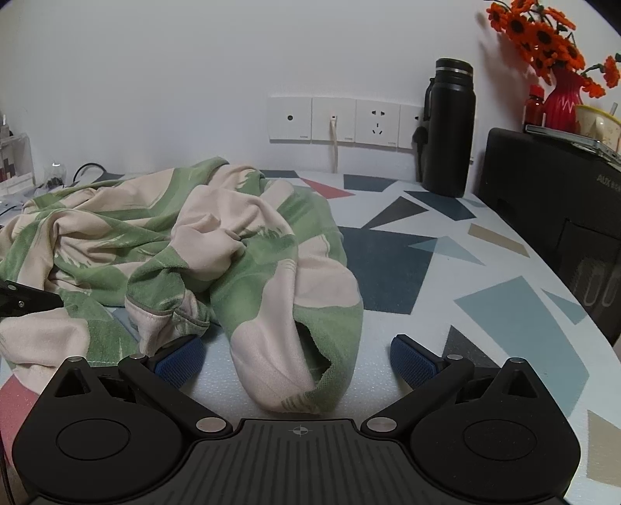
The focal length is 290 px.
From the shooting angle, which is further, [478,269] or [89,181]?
[89,181]

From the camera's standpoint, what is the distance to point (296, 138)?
55.4cm

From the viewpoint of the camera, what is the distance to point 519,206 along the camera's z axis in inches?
13.71

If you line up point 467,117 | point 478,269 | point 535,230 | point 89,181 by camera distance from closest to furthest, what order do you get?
point 478,269 → point 535,230 → point 467,117 → point 89,181

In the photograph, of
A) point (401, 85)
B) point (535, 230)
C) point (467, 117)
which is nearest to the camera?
point (535, 230)

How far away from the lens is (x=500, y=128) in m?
0.402

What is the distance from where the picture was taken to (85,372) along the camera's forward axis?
0.069 metres

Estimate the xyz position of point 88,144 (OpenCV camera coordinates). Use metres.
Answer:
(-0.599, -0.361, 0.615)

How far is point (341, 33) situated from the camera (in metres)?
0.423

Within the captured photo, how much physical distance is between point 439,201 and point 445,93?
195 millimetres

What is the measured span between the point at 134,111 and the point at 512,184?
81.9 centimetres

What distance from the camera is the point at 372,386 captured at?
0.137 m

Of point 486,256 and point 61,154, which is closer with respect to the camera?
point 486,256

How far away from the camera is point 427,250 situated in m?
0.274

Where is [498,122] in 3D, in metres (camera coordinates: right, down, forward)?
(0.427, -0.312, 0.443)

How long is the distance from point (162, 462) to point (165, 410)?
2.2cm

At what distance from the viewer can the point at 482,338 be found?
0.163m

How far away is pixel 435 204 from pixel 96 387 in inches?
18.17

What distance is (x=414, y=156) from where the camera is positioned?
1.733 ft

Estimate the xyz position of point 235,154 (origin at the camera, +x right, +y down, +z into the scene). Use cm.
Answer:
(-13.4, -25.3, 59.1)

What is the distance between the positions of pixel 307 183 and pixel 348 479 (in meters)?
0.481

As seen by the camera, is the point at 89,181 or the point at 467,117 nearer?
the point at 467,117

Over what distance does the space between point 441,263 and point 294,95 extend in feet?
1.486
